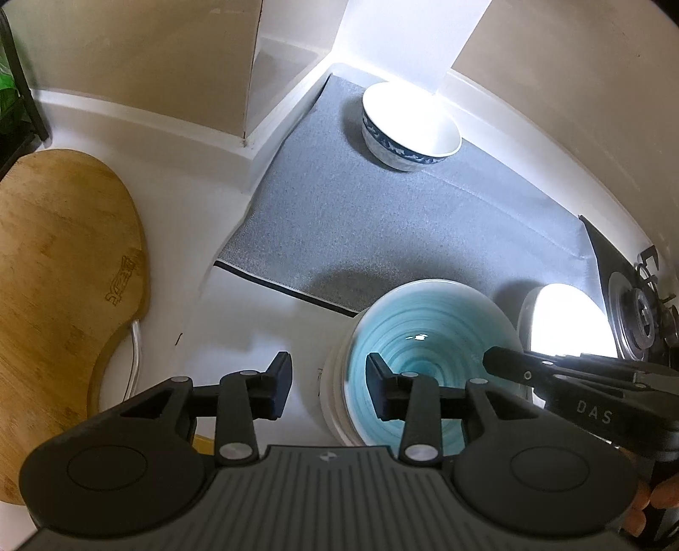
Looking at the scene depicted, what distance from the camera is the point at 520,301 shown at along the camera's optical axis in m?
0.328

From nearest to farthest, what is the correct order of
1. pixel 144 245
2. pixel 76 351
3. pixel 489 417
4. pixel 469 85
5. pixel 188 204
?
pixel 489 417 → pixel 76 351 → pixel 144 245 → pixel 188 204 → pixel 469 85

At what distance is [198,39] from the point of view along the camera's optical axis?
0.527 ft

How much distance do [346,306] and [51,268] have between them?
0.262 meters

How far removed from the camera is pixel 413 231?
32.1cm

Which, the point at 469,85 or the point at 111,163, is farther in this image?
the point at 469,85

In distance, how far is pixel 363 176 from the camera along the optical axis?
330mm

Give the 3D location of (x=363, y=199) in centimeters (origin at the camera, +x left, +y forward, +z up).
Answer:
(-3.7, 31.9, 9.2)

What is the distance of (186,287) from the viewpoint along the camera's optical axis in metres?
0.244

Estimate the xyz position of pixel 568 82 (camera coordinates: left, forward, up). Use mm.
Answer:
(-409, 344, 353)

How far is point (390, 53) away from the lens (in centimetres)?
32.0

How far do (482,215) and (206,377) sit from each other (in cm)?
35.2

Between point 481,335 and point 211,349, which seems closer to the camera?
point 481,335

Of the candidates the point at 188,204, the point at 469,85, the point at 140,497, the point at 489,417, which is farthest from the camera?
the point at 469,85

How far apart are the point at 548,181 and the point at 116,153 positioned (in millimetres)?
664

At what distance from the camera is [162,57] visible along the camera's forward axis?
0.177 metres

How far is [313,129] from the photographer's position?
12.55 inches

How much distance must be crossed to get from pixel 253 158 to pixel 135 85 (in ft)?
0.461

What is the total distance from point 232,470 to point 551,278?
44.7 cm

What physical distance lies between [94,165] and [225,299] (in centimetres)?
20.4

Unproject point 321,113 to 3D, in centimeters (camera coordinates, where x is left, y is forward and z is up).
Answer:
(0.6, 32.5, 19.8)

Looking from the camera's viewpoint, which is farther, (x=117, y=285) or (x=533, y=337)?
(x=533, y=337)

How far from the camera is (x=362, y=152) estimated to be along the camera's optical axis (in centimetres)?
34.1
